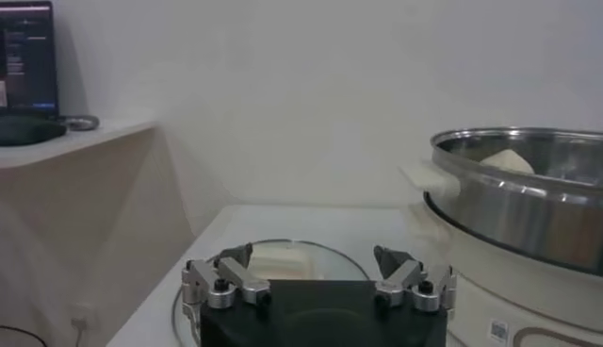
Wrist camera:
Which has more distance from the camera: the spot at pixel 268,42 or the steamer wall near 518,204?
spot at pixel 268,42

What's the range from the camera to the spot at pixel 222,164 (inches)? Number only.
29

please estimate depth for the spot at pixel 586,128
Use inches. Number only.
24

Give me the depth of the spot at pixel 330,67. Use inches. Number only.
25

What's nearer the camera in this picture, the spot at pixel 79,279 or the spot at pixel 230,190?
spot at pixel 230,190

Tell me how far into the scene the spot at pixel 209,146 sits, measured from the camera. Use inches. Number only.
29

